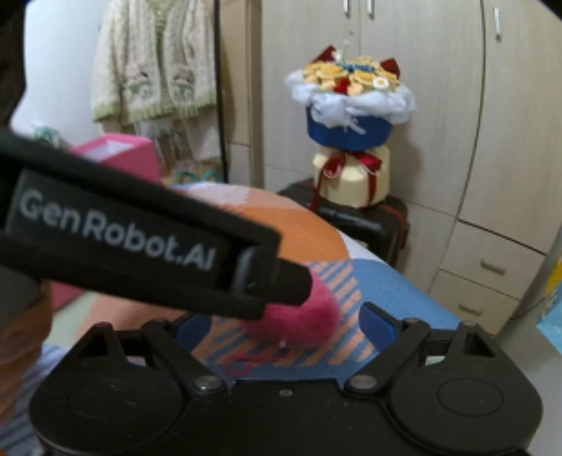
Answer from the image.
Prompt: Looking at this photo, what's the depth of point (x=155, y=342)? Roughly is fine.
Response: 7cm.

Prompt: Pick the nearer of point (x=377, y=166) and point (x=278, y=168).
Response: Point (x=377, y=166).

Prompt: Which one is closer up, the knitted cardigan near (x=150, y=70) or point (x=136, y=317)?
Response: Point (x=136, y=317).

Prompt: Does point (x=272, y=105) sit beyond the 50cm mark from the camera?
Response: Yes.

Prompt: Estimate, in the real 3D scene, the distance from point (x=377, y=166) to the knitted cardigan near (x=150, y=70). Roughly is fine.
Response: 89cm.

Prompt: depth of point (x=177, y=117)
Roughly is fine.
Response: 92cm.

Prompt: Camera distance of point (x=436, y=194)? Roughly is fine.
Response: 65cm.

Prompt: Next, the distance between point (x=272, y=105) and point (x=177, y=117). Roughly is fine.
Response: 41cm.

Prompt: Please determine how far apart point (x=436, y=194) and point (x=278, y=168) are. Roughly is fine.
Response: 56cm.

